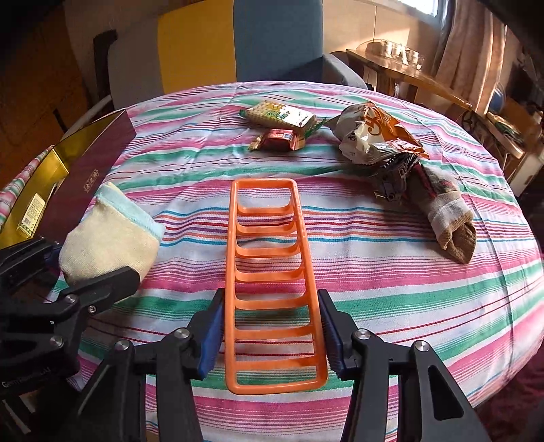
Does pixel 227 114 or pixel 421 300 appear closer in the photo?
pixel 421 300

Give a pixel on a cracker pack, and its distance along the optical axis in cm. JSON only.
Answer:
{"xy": [282, 115], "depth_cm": 23.0}

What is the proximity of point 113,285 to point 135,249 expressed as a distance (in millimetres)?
29

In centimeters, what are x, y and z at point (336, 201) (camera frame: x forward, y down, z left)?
(17.3, -3.2, -5.6)

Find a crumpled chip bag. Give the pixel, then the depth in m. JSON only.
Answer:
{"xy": [374, 136], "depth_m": 0.167}

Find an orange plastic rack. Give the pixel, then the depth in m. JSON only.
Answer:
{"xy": [268, 268], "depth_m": 0.140}

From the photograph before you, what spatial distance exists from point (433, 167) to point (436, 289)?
113 millimetres

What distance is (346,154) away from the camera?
181 mm

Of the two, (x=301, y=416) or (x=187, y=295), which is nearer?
(x=301, y=416)

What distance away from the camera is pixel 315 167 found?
0.196 meters

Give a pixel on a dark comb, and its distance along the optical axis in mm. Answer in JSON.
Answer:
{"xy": [397, 170], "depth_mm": 132}

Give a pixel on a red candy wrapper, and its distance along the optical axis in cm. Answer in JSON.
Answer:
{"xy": [280, 139], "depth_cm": 20.2}

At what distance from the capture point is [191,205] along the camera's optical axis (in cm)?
17.4

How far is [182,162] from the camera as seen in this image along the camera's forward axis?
0.213 m

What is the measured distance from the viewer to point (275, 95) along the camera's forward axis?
0.292 m

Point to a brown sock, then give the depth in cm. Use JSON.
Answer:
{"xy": [448, 217], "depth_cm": 12.9}

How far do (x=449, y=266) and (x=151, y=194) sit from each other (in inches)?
11.62

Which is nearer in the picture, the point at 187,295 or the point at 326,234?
the point at 187,295

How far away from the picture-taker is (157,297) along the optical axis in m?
0.129

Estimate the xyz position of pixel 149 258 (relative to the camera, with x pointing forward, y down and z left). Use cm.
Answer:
(12.0, 1.3, 8.0)

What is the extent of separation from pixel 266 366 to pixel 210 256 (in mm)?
88

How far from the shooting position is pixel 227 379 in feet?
0.257

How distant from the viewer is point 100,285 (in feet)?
0.273
